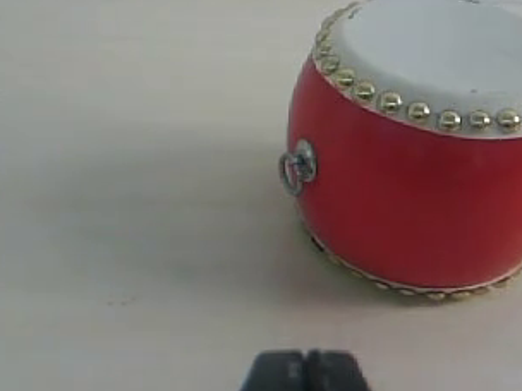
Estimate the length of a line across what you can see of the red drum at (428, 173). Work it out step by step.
Real span ≈ 14.6 cm
Edges: (407, 292), (461, 0)
Span in pixels = √((461 − 407)² + (292 − 0)²) = 297 px
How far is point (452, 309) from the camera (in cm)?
39.8
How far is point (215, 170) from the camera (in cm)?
47.3
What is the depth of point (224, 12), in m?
0.650
